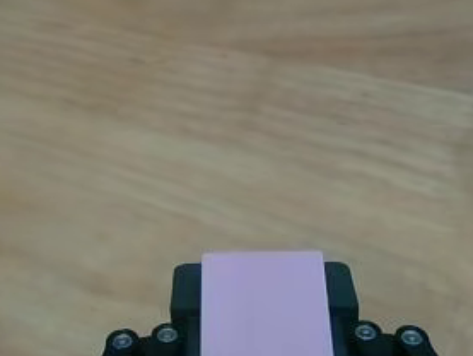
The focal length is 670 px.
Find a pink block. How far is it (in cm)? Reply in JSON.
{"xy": [267, 344], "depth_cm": 14.9}
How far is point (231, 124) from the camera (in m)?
0.244
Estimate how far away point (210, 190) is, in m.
0.227
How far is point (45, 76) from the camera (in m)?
0.281
